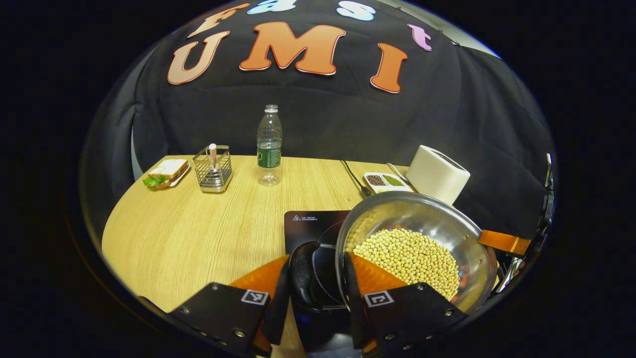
<question>Find the distance between the surface at (249, 86) and the camera. Use cm. No need to be exact. Just the number.</question>
<answer>45</answer>
<question>Verify: the surface at (294, 126) has smaller depth from the camera than the surface at (278, 91).</question>
<answer>no</answer>
<question>Kindly provide the distance between the surface at (323, 291) and the surface at (432, 220). Use cm. No need to be exact. Just the number.</question>
<answer>23</answer>
<question>Depth ordering question: the surface at (327, 125) in front of the surface at (432, 220) relative to the camera?</question>
<answer>no</answer>
<question>How far away from the viewer does the surface at (323, 291) sit? Use cm. No need to be exact. Just the number.</question>
<answer>14</answer>
<question>i need the depth for the surface at (280, 261)
Use cm. No need to be exact. Just the number.</question>
<answer>13</answer>
